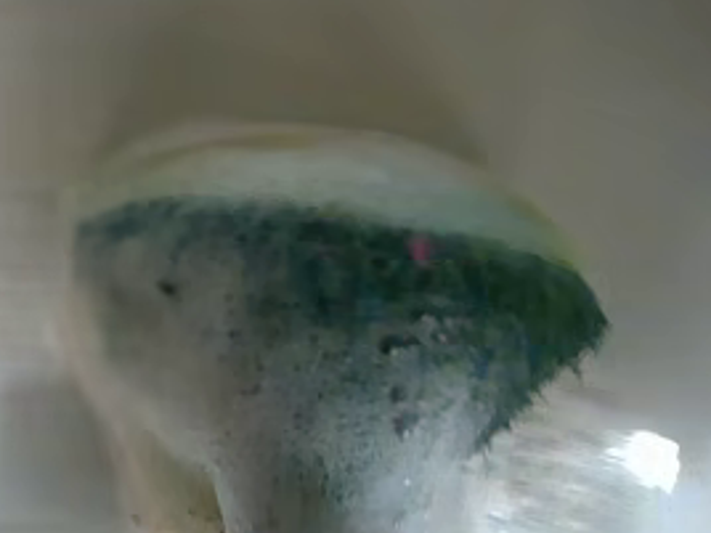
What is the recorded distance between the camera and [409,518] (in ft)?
0.250

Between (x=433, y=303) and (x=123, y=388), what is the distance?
1.25 inches

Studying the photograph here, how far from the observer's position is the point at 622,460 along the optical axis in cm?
12.2

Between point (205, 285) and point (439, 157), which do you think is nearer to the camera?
point (205, 285)

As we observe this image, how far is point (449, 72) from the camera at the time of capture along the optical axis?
10.1 cm

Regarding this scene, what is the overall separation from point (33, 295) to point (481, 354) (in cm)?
4.8

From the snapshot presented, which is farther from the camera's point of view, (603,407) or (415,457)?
(603,407)

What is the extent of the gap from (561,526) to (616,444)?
0.045 ft

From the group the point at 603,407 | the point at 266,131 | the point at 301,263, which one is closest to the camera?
the point at 301,263

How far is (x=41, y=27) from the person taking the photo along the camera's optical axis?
85 millimetres

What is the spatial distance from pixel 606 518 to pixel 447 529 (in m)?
0.025

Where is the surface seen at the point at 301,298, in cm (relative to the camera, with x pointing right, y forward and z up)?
(-0.5, 7.5, -0.3)

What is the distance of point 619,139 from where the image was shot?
0.111 meters

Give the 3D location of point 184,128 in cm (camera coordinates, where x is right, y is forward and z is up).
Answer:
(-1.9, 9.2, 1.5)

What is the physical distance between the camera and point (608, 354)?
118 mm

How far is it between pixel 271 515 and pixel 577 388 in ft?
0.188

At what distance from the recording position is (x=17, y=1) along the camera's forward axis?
8.4 cm

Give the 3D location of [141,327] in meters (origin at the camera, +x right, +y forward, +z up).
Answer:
(-0.020, 0.080, -0.006)

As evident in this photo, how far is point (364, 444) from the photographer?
7.5cm

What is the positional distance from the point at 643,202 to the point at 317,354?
59mm

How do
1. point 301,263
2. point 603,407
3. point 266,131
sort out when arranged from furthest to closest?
1. point 603,407
2. point 266,131
3. point 301,263

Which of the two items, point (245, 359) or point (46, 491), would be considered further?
point (46, 491)

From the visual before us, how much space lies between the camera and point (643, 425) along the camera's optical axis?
0.402 ft
